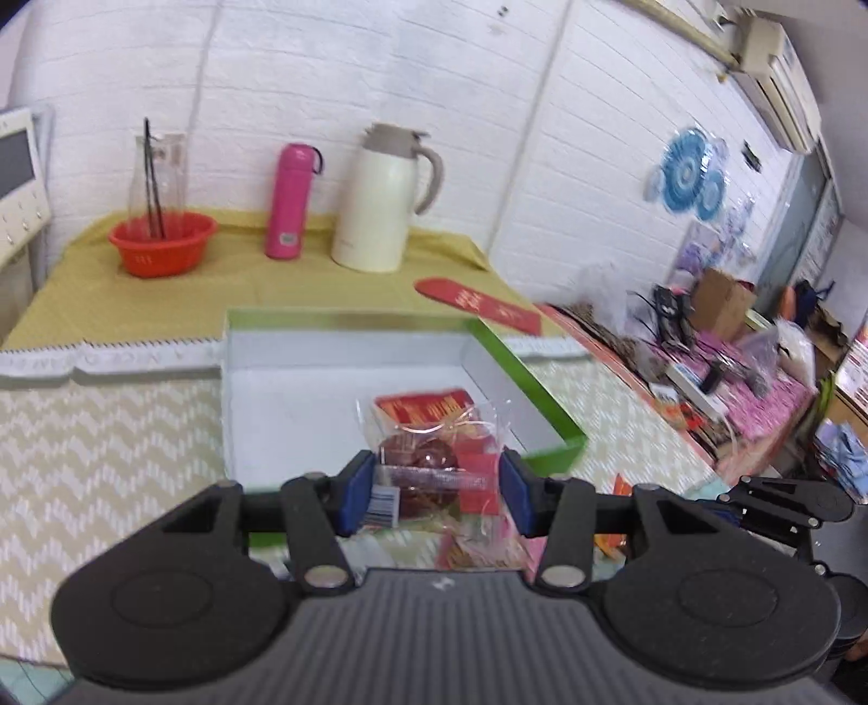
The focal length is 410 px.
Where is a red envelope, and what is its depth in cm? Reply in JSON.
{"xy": [480, 304], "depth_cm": 69.1}
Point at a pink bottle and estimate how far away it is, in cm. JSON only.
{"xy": [291, 201], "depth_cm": 59.5}
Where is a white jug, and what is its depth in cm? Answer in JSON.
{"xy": [383, 198], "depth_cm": 63.0}
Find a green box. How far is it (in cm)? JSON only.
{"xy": [523, 383], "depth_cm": 40.2}
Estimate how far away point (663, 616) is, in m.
0.045
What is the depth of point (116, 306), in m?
0.388
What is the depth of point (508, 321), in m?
0.659
